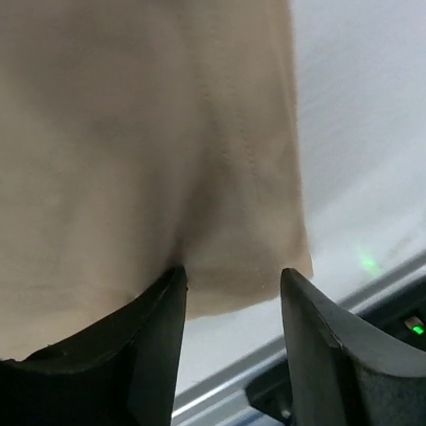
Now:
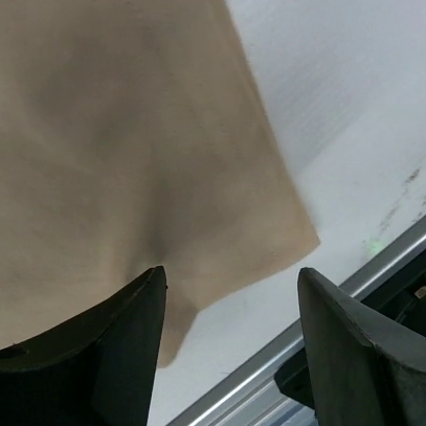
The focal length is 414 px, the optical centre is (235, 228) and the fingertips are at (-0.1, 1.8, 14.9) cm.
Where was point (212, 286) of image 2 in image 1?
[198, 301]
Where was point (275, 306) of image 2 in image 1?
[259, 323]
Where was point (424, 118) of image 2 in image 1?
out of view
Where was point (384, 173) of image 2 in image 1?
[409, 200]
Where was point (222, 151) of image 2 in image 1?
[238, 162]
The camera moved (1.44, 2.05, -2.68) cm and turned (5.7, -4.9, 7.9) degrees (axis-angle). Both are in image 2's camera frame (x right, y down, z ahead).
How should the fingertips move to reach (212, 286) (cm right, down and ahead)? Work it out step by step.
Match in image 1: (198, 301)
Lens distortion: small
Corrected for the turn = (198, 301) rotated by (-5.7, 4.9, -7.9) degrees = (246, 346)
Disparity in y = 346 − 286 = 60 px
Pixels from centre = 346 − 228 = 118 px
Depth = (focal length × move down − pixels from centre × move ahead) ÷ disparity = (414 × 2.05 − 118 × (-2.68)) ÷ 60 = (848.7 − (-316.24)) ÷ 60 = 1164.94 ÷ 60 = 19.4 cm
Right of the camera = (x − centre x) × depth ÷ focal length = (212 − 235) × 19.4 ÷ 414 = -1.1 cm
Down from the camera = (y − centre y) × depth ÷ focal length = (286 − 228) × 19.4 ÷ 414 = 2.7 cm
From the fingertips = (right, down, depth) − fingertips = (-1.1, 2.7, 19.4) − (-0.1, 1.8, 14.9) = (-1.0, 0.9, 4.5) cm
Between the fingers? no
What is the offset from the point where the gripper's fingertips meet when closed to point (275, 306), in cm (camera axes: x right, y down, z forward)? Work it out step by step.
Match in image 1: (259, 323)
Lens distortion: small
Corrected for the turn = (259, 323) rotated by (-5.7, 4.9, -7.9) degrees = (312, 362)
Disparity in y = 362 − 306 = 56 px
Pixels from centre = 362 − 228 = 134 px
Depth = (focal length × move down − pixels from centre × move ahead) ÷ disparity = (414 × 2.05 − 134 × (-2.68)) ÷ 56 = (848.7 − (-359.12)) ÷ 56 = 1207.82 ÷ 56 = 21.6 cm
Right of the camera = (x − centre x) × depth ÷ focal length = (275 − 235) × 21.6 ÷ 414 = 2.1 cm
Down from the camera = (y − centre y) × depth ÷ focal length = (306 − 228) × 21.6 ÷ 414 = 4.1 cm
From the fingertips = (right, down, depth) − fingertips = (2.1, 4.1, 21.6) − (-0.1, 1.8, 14.9) = (2.2, 2.3, 6.7) cm
Between the fingers? no
